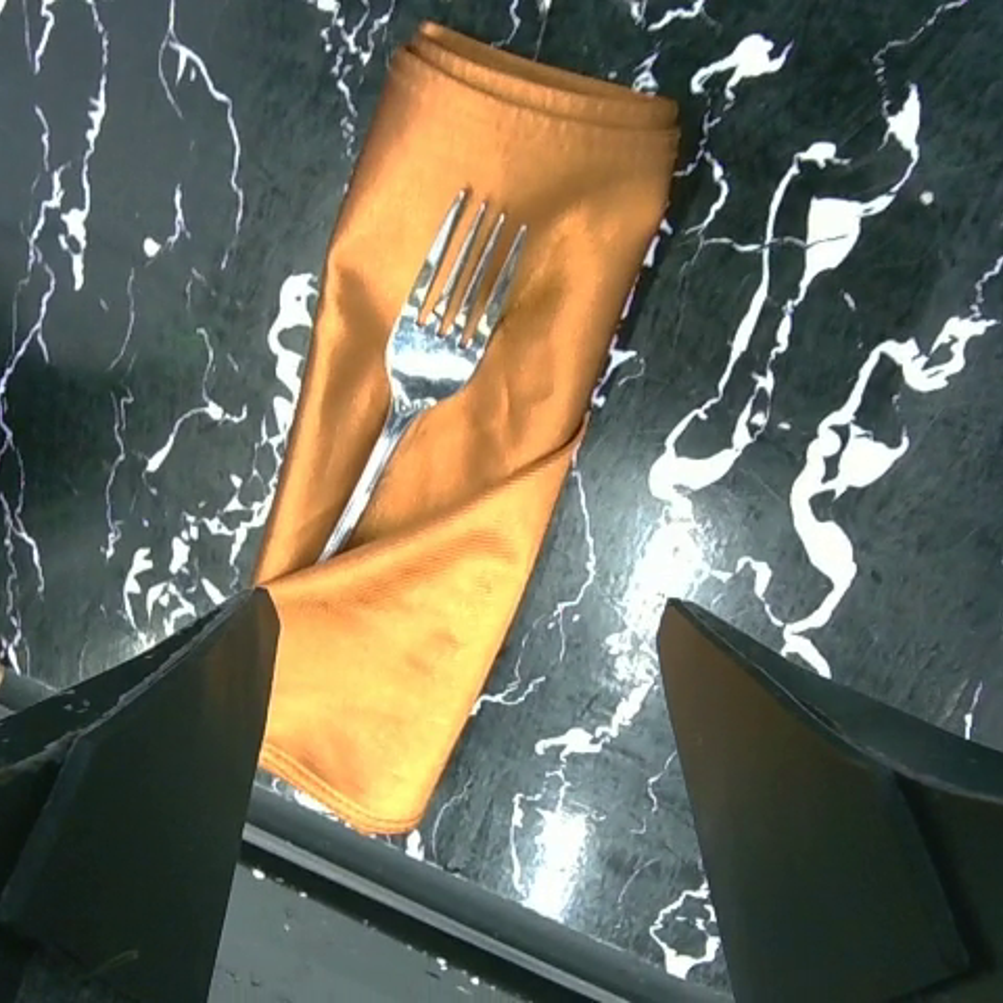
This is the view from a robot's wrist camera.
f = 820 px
- estimated depth of the silver fork: 242 millimeters
- the napkin major axis length: 239 millimeters
- the napkin width, estimated: 84 millimeters
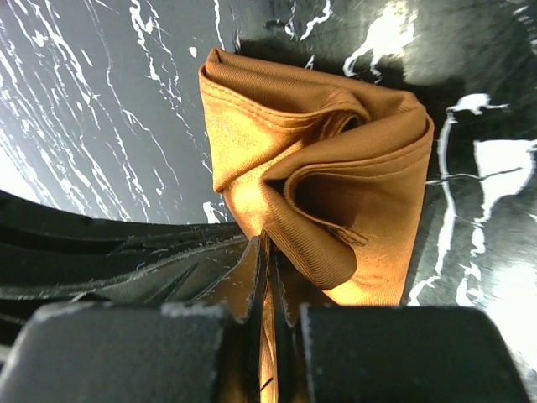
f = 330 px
- estimated depth of the cloth: 93 millimeters
- the cloth width, estimated: 77 millimeters
